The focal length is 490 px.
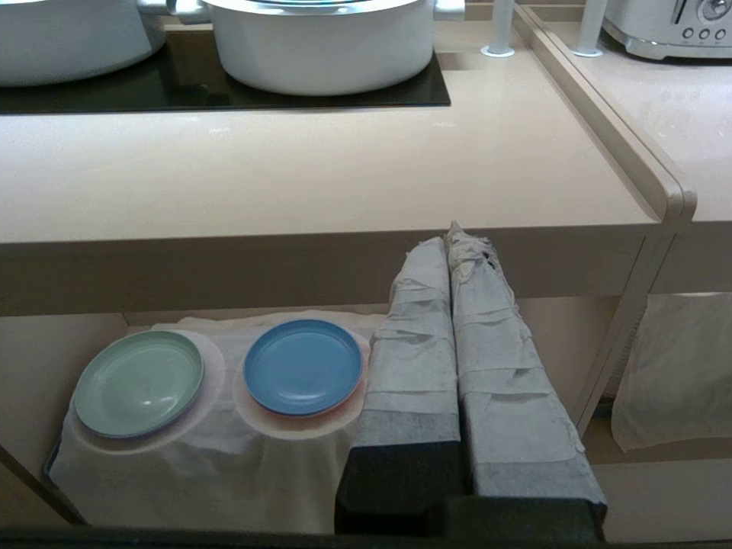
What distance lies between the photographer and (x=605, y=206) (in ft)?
1.487

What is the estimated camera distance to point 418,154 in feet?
1.777

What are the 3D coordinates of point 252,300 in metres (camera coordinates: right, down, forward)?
(-0.114, 0.026, 0.502)

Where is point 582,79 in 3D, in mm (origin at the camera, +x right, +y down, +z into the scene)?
(287, -259, 624)

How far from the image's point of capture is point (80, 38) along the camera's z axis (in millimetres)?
691

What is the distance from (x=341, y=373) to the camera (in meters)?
0.820

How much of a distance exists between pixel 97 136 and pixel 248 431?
0.461 m

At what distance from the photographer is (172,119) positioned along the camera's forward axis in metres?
0.635

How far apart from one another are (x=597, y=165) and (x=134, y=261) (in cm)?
47.7

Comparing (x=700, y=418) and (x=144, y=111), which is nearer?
(x=144, y=111)

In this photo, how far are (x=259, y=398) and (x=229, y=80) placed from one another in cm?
47.9

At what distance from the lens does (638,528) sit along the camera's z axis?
92.0 cm

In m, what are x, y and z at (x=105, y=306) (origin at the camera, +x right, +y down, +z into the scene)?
(-0.260, 0.033, 0.508)

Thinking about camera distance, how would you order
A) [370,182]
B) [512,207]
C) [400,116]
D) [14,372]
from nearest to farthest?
[512,207] → [370,182] → [400,116] → [14,372]

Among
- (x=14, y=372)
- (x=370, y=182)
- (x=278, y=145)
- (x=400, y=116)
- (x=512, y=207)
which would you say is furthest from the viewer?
(x=14, y=372)

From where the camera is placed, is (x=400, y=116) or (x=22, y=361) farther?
(x=22, y=361)

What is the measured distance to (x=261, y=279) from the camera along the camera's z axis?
1.575ft

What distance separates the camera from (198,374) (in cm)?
83.3

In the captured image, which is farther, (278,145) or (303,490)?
(303,490)

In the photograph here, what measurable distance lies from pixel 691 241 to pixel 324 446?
0.568 m

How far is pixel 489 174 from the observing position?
50.3cm

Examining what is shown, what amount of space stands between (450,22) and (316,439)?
0.786 meters

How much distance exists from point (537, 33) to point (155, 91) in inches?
23.54
